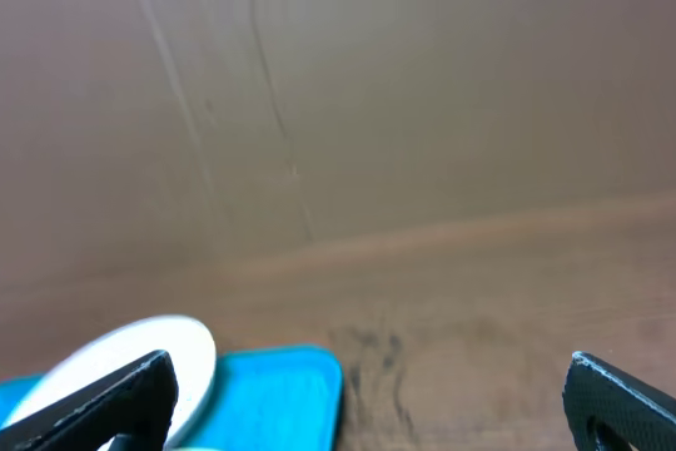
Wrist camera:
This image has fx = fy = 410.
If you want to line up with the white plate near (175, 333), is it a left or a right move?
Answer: Left.
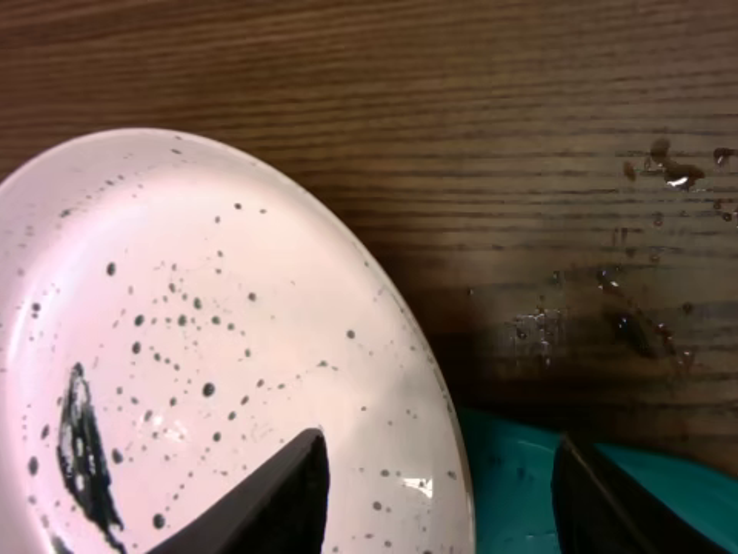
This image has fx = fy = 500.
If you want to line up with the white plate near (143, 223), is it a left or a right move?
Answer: Left.
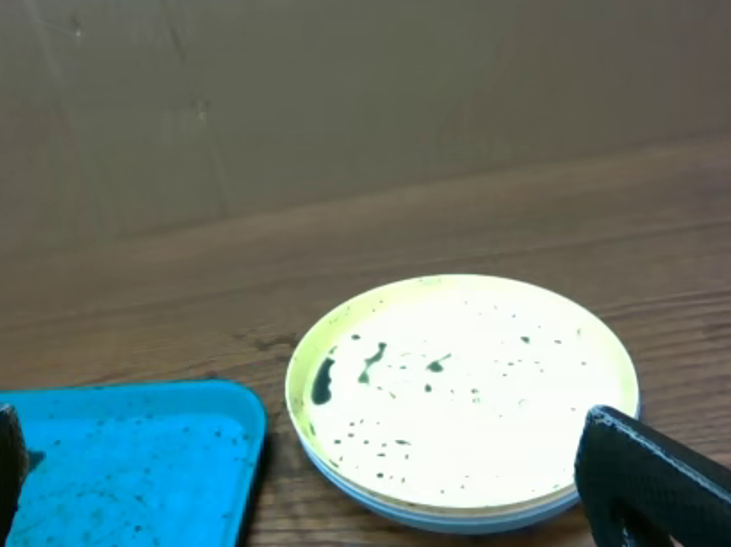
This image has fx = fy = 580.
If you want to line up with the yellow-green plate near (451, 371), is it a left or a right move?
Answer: Right.
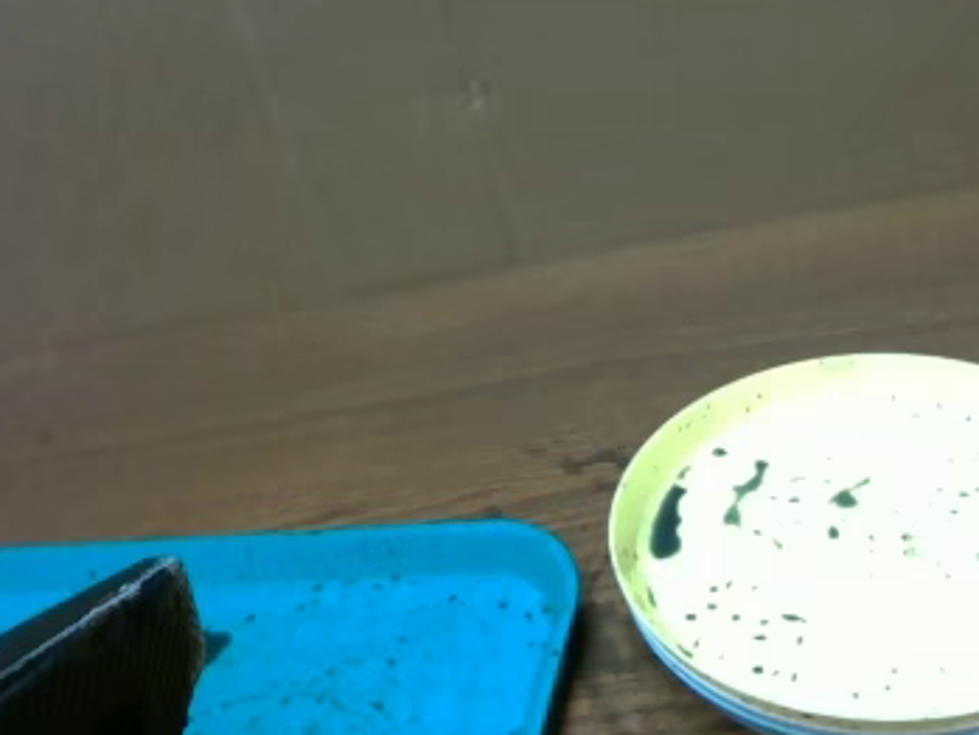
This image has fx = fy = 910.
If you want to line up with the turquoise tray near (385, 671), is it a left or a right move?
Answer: Left.
